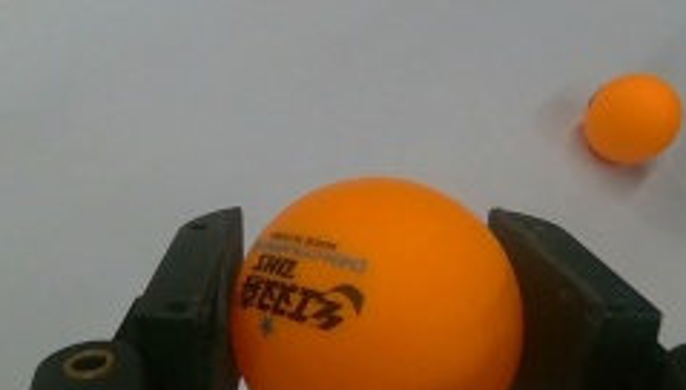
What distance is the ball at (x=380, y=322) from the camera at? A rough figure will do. 8 centimetres
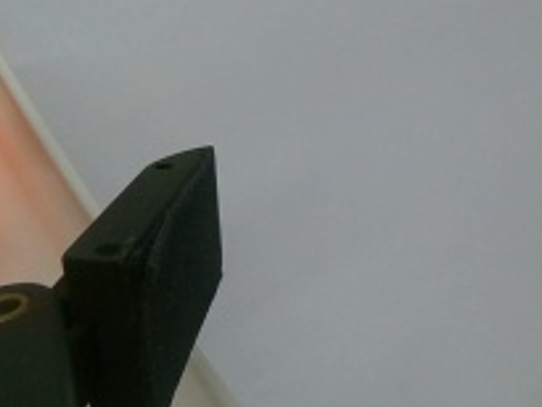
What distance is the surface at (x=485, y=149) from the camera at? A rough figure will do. 29 centimetres
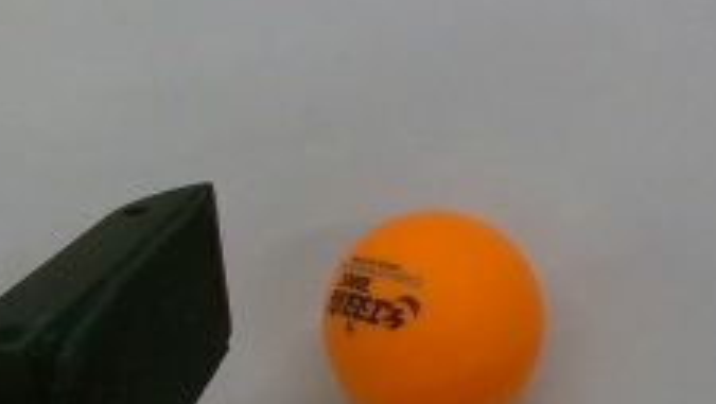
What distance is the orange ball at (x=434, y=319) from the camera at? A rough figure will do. 11 centimetres
